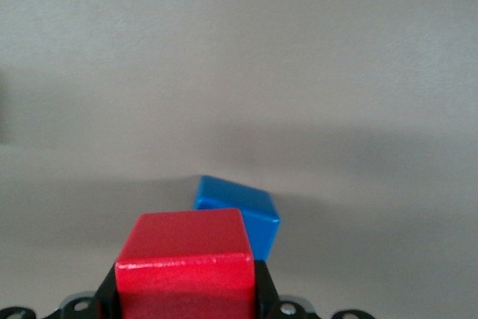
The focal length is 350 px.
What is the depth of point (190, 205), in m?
0.250
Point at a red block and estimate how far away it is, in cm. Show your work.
Position in the image: (184, 268)
Opposite edges: (117, 286), (254, 286)
Size in the image = 254 − 117 = 137 px
Physical size ≈ 5.0 cm
Depth = focal length × physical size ÷ size in the image = 350 × 5.0 ÷ 137 = 12.8 cm
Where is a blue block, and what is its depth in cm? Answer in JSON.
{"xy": [216, 192], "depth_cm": 21.7}
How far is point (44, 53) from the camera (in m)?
0.229
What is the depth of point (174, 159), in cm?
24.3
